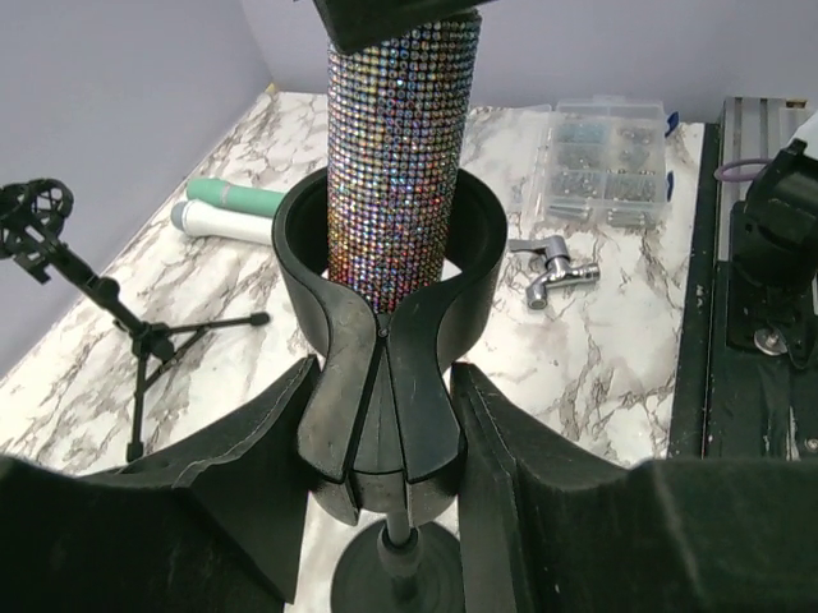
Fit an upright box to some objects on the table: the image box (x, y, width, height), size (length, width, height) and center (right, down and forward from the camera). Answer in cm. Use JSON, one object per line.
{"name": "silver metal faucet", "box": [507, 235, 94, 75], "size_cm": [8.2, 8.1, 2.6], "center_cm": [15.8, -4.0, 53.9]}

